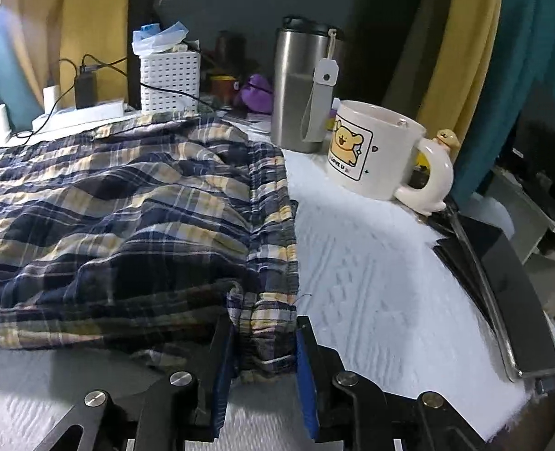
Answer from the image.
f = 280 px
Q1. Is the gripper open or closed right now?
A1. The gripper looks open, with a gap between its two fingers.

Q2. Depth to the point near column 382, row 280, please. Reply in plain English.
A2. Its depth is about 183 millimeters.

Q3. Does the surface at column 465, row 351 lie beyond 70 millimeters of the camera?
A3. Yes

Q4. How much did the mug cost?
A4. I can't tell the mug's price from the photo.

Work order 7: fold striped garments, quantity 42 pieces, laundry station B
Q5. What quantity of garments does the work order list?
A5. 42 pieces

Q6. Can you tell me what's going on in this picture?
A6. A robot gripper is at the edge of a light-colored table where a dark striped cloth lies near a mug with a cartoon bear, a metal tumbler and other small items, with yellow and teal curtains behind.

